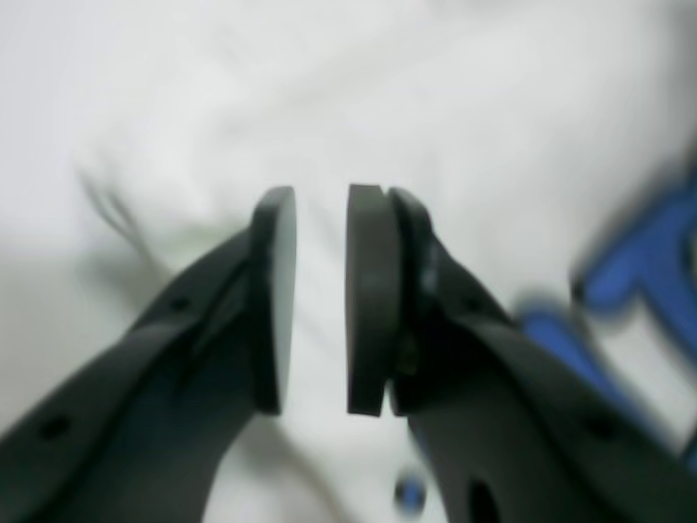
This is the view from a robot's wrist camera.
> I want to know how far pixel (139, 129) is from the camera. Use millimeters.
220 millimetres
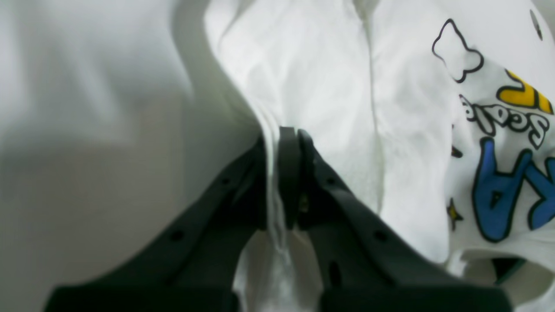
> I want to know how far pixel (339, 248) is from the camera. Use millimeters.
73 millimetres
